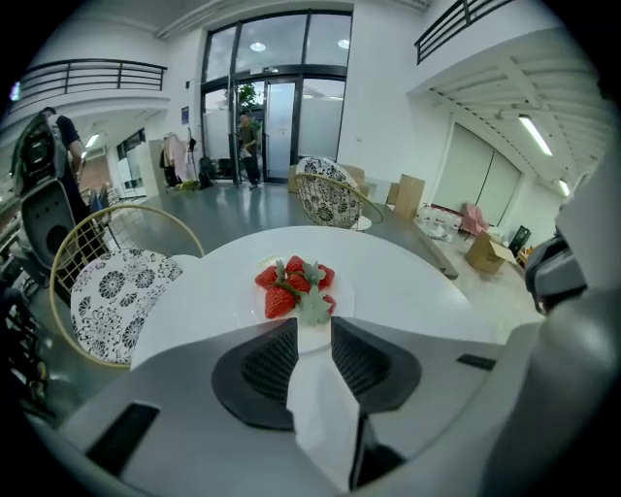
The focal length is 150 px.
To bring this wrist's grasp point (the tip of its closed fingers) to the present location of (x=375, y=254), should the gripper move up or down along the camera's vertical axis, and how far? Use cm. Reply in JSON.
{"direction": "up", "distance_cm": 3.9}

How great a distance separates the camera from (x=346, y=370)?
0.082 meters

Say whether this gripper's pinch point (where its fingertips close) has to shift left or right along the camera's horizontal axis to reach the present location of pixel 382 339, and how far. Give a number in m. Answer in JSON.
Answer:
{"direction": "right", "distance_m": 0.028}

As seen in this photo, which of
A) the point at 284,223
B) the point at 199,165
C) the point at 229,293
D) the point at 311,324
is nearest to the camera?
the point at 311,324

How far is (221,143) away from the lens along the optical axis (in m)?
2.833

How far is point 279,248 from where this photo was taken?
26.2cm

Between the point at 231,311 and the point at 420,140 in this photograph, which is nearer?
the point at 231,311

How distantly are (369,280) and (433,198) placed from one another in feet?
13.186

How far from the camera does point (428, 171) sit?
2.525 m

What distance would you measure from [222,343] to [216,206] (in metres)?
2.898

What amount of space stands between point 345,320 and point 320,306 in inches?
2.08

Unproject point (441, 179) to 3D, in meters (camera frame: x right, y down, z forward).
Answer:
(2.977, -1.577, 2.551)

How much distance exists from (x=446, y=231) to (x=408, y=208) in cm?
108.8

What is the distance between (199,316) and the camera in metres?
0.140

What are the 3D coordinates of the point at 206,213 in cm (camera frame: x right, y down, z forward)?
(-175.1, -56.4, 207.3)

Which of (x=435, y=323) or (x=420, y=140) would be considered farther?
(x=420, y=140)

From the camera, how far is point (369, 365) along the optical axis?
0.062m

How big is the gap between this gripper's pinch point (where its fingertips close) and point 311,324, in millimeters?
47

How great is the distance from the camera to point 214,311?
150 millimetres

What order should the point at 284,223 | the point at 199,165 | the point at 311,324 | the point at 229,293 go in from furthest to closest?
the point at 199,165 > the point at 284,223 > the point at 229,293 > the point at 311,324

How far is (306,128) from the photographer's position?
265.2cm

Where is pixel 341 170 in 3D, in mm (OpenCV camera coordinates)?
(108, -296, 520)

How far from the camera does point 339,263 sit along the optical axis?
0.243 m

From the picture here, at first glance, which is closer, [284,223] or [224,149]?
[284,223]

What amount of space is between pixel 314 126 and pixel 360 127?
970 millimetres

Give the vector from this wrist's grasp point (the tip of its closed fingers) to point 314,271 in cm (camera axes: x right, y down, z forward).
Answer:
(-0.5, -2.4, 6.7)

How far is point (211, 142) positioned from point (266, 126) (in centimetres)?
156.3
